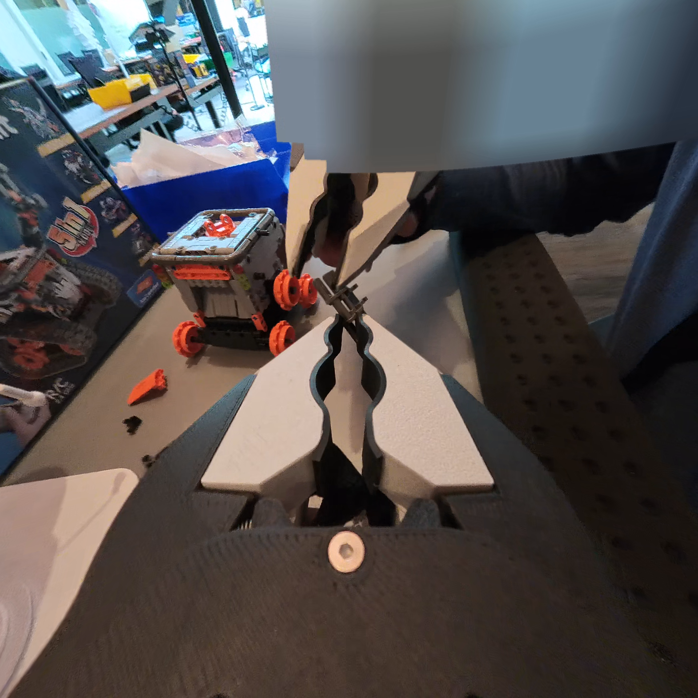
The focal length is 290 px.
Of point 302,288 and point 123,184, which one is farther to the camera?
point 123,184

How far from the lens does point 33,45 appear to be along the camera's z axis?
420.6 cm

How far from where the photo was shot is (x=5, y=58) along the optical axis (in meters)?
4.036

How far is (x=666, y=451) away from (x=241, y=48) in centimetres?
605.9

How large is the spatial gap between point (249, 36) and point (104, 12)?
1782 mm

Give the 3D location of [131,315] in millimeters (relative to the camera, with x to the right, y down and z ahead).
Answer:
(-283, -44, 382)

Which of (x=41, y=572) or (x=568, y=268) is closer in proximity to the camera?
(x=41, y=572)

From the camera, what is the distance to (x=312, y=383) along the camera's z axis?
92 millimetres

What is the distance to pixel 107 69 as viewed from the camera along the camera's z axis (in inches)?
157.87

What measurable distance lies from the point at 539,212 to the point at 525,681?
0.390m

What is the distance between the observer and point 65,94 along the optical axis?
3181 millimetres

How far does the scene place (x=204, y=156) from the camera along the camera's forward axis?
43.4 centimetres

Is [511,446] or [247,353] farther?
[247,353]

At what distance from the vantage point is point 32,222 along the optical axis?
0.287 meters

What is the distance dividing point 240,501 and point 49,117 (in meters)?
0.461

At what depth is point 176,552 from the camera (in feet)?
0.172

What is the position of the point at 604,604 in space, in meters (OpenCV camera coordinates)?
(0.041, 0.041, 0.047)

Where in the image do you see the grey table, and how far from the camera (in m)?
(94, 426), 0.293 m

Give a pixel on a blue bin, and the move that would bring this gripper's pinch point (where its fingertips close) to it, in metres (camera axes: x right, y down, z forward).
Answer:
(211,196), offset (-0.211, -0.219, 0.298)
